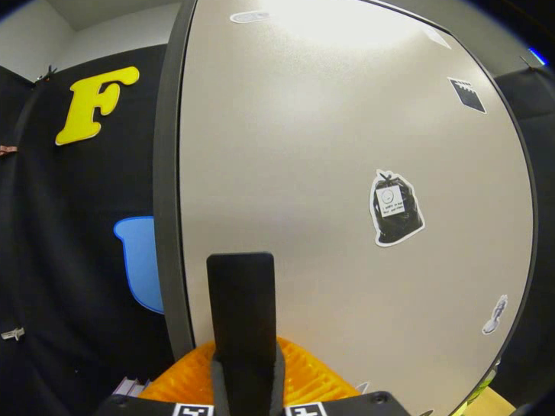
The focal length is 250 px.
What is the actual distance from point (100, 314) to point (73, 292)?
105mm

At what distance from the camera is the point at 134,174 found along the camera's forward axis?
556 millimetres

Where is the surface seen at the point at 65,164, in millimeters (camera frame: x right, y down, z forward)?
(-583, -167, 507)

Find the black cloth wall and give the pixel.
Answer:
(61, 258)

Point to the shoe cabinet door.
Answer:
(337,182)

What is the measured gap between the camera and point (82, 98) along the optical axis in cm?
52.4

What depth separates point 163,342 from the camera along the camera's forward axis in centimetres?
52.8

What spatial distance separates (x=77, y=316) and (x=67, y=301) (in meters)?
0.056

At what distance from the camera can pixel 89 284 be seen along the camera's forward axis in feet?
1.628

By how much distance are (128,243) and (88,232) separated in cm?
13.0

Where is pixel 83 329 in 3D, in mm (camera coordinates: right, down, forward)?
(-547, 381, 468)

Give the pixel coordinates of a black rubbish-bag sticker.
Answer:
[396,209]

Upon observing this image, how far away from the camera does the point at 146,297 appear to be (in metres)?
0.526

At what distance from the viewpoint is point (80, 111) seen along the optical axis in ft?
1.718

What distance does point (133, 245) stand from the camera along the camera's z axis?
534 mm

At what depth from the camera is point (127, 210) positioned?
1.792 ft

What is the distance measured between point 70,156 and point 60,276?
0.394m
